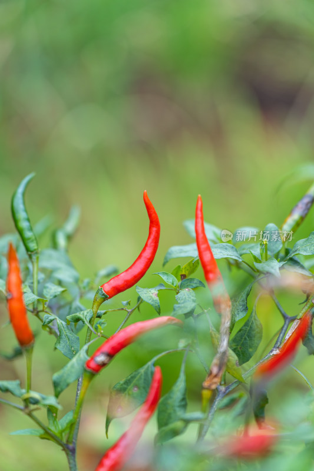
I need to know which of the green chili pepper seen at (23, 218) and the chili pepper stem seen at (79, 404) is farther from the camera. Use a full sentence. Looking at the green chili pepper seen at (23, 218) and the chili pepper stem seen at (79, 404), the one further back is the green chili pepper.
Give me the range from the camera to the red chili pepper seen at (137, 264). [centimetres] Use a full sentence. The range from the camera to the red chili pepper seen at (137, 264) is 31.3 centimetres.
